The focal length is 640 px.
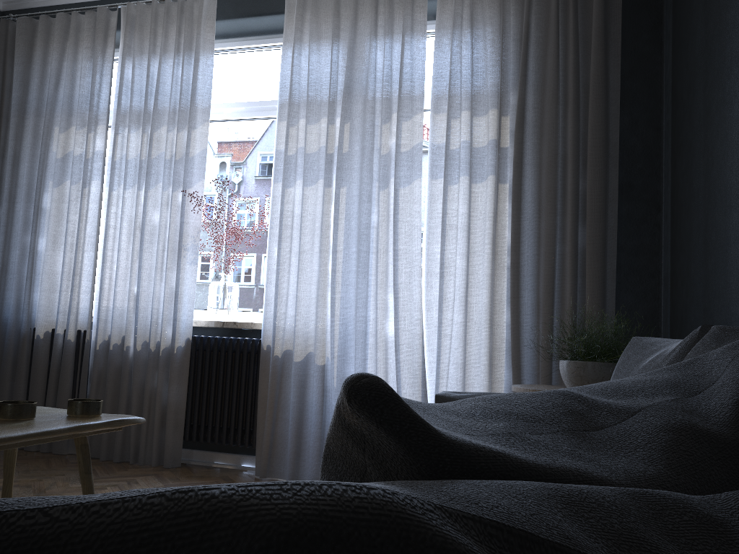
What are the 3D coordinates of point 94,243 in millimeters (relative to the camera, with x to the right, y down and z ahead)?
(-1676, -267, 3905)

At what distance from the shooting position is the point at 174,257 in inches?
145

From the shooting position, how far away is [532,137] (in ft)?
10.6

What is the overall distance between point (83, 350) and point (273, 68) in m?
2.12

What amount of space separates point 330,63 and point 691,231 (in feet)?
6.77

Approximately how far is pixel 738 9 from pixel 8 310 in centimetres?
412

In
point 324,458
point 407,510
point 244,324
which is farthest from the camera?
point 244,324

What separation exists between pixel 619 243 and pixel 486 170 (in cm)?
77

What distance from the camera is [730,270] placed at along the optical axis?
199 cm

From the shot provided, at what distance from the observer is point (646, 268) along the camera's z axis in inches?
126

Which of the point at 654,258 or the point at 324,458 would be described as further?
the point at 654,258

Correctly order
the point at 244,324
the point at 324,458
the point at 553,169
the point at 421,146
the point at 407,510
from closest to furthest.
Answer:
the point at 407,510 → the point at 324,458 → the point at 553,169 → the point at 421,146 → the point at 244,324

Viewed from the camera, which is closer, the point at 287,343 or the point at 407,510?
the point at 407,510

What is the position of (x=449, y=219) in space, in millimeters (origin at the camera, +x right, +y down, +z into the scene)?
(406, -345, 3262)

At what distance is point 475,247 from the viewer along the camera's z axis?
10.6ft

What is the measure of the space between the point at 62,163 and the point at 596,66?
3.17 m

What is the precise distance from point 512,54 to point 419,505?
11.2ft

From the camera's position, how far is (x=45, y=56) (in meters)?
4.15

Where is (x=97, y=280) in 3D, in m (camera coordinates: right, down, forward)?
(-1.63, -0.04, 3.83)

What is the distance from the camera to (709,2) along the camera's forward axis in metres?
2.36

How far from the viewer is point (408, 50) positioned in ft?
11.2

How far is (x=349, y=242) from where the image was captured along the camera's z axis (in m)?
3.43

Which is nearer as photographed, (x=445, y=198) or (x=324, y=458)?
(x=324, y=458)
